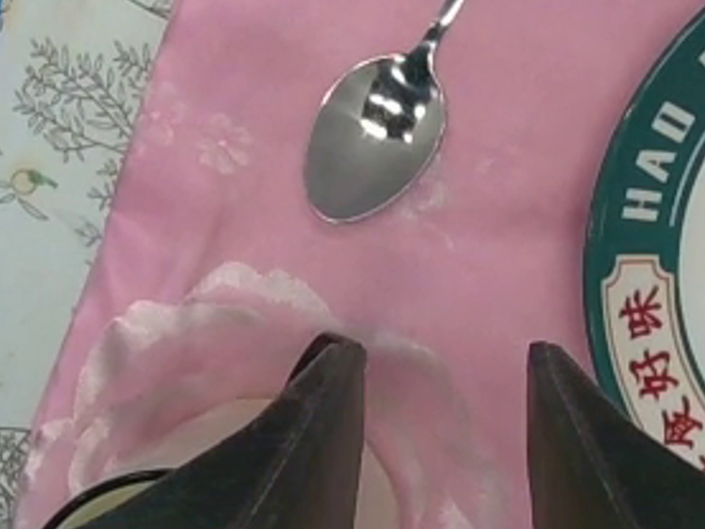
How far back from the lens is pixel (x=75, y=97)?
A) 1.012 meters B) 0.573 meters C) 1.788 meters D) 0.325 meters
D
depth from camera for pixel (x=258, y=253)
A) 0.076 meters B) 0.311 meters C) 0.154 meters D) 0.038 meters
B
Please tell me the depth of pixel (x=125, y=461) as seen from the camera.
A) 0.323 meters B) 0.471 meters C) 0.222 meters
A
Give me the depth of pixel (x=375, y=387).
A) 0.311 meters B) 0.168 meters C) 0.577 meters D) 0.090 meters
A
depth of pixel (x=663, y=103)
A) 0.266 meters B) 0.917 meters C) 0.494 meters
A
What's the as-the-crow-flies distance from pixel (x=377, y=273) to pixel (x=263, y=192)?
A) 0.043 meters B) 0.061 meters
A
